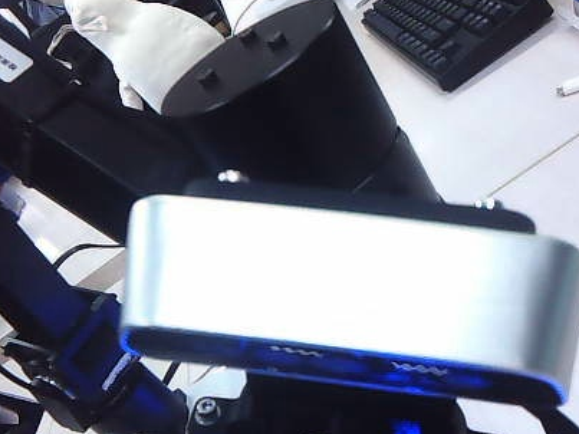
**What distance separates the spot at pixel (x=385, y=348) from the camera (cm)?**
9.1 centimetres

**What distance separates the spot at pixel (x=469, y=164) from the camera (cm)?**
56.5 centimetres

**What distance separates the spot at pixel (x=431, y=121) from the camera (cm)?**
66.5 centimetres

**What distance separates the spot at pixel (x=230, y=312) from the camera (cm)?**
9.4 centimetres

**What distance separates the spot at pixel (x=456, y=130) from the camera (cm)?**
62.4 centimetres

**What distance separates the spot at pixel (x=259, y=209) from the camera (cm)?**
9.6 centimetres

